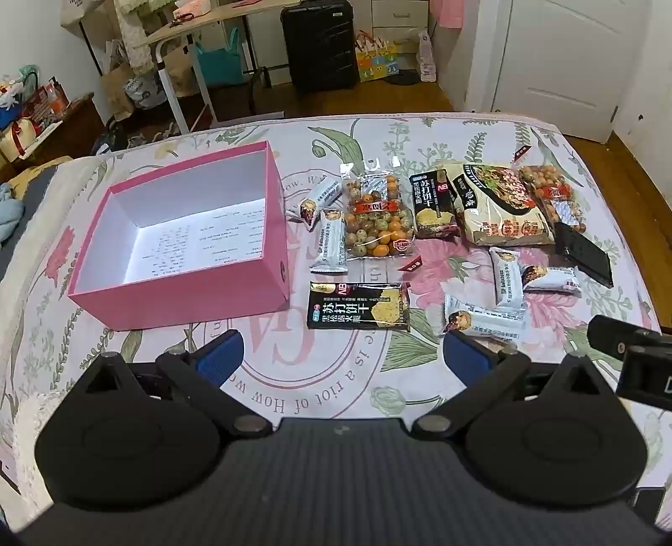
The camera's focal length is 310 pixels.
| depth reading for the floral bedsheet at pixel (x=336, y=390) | 13 inches |
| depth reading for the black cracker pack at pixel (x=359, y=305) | 14 inches |
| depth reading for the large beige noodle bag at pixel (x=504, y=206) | 15 inches |
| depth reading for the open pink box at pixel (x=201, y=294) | 13 inches |
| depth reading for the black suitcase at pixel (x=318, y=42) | 53 inches |
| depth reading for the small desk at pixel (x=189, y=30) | 30 inches |
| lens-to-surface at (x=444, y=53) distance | 54 inches |
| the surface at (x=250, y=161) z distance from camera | 17 inches |
